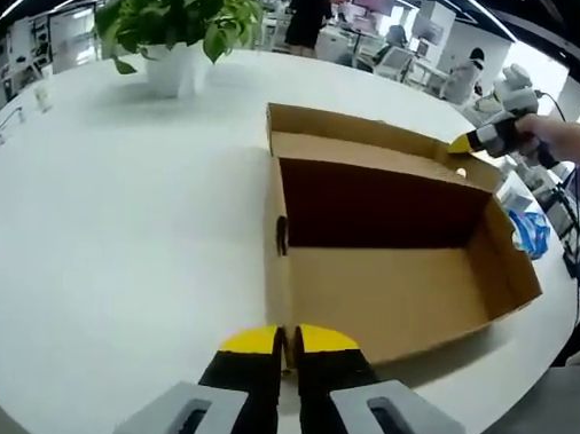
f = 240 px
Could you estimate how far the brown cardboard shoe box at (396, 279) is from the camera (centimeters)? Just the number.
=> 22.1
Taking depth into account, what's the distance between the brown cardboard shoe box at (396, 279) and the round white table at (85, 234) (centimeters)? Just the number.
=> 34.1
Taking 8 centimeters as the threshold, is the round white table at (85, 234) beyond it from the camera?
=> yes
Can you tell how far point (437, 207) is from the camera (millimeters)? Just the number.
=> 232
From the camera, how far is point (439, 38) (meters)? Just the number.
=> 2.400
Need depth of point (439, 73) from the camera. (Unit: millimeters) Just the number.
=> 2711
